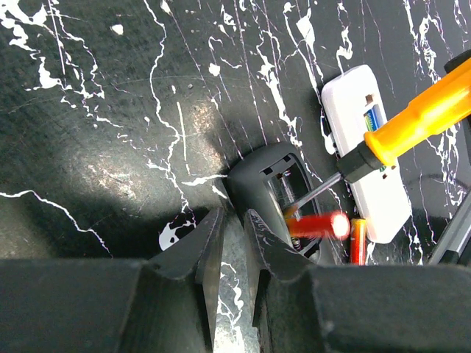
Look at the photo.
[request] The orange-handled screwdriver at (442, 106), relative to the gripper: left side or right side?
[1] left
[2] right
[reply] [2] right
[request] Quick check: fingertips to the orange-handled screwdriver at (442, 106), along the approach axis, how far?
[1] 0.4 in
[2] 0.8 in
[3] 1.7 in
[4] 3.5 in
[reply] [1] 0.4 in
